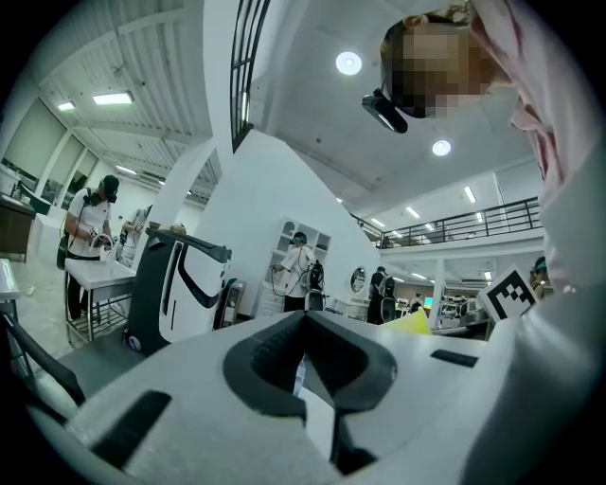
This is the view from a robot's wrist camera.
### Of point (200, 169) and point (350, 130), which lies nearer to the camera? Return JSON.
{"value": "point (200, 169)"}

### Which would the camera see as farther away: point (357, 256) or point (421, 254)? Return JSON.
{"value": "point (421, 254)"}

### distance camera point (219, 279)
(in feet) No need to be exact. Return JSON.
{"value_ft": 4}

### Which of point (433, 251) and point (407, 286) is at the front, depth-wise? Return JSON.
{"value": "point (433, 251)"}

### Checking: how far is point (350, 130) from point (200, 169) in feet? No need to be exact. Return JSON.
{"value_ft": 16}

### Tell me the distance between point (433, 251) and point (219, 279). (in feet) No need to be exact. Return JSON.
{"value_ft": 17}

